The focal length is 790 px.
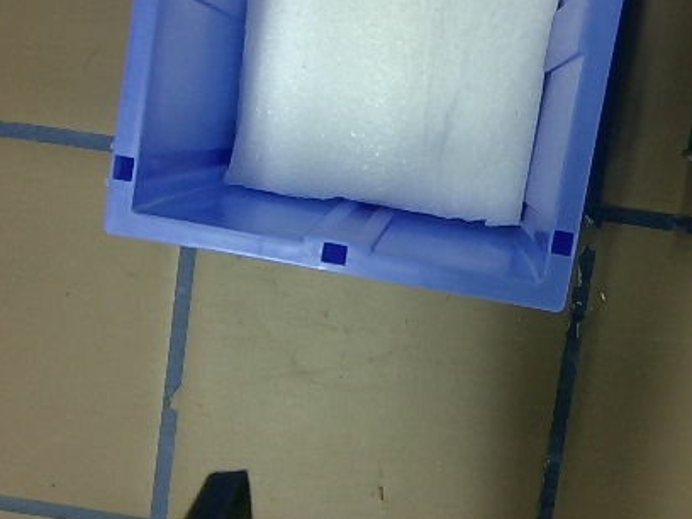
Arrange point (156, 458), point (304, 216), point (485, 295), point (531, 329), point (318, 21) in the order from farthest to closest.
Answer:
point (156, 458) → point (531, 329) → point (318, 21) → point (304, 216) → point (485, 295)

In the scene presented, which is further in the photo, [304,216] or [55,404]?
[55,404]

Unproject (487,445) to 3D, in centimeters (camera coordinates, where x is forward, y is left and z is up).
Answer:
(48.8, -8.8, -11.4)

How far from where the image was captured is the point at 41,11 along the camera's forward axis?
478 millimetres

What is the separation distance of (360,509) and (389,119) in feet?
0.805

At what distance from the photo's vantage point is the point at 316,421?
0.499 m

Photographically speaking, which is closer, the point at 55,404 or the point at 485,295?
the point at 485,295

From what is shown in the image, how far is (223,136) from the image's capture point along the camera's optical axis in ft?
1.457

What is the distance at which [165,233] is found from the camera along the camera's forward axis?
34.6 cm

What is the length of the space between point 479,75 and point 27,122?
273 millimetres

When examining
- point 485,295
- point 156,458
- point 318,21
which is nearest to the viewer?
point 485,295

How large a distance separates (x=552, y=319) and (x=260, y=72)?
0.737ft

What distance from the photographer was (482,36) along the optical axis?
16.42 inches

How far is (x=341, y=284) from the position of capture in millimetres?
483

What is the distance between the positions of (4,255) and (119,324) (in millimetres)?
82

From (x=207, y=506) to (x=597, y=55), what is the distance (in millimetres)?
249

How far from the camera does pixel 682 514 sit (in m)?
0.480

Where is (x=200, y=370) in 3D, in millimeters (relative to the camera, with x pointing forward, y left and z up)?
(503, 89, -68)

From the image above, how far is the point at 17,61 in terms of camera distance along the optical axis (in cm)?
48.5

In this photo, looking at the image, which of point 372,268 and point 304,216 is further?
point 304,216

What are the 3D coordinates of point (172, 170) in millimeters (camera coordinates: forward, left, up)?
(382, 82, 43)

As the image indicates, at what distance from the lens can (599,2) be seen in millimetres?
308

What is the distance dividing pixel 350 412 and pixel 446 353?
0.071 metres
